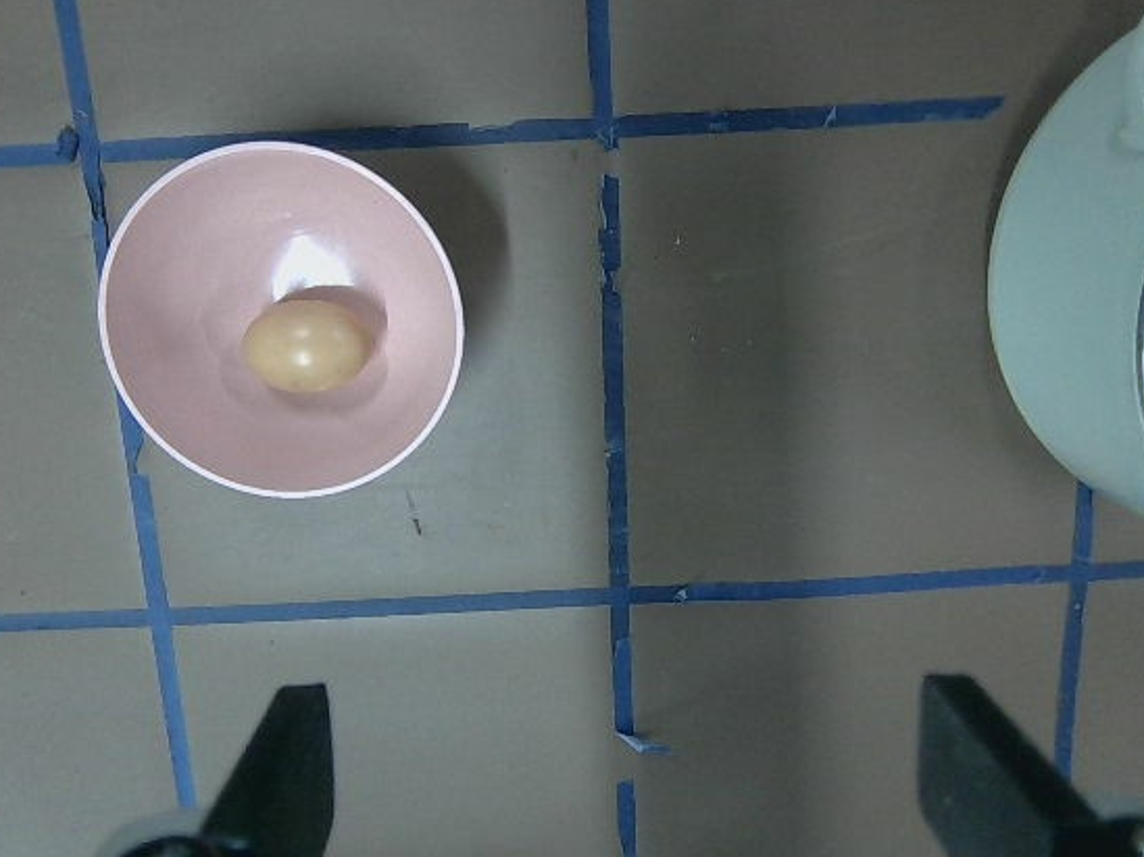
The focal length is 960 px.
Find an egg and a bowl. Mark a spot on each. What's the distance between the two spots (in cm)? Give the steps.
Egg: at (305, 347), depth ≈ 42.8 cm
Bowl: at (186, 274), depth ≈ 43.3 cm
Difference in the image plane ≈ 6.4 cm
Depth difference = 43.3 − 42.8 = 0.5 cm
Straight-line distance = √(difference in the image plane² + depth difference²) = √(6.4² + 0.5²) = 6.4 cm
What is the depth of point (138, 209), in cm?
38.2
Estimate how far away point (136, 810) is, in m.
0.53
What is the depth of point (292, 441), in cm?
44.3
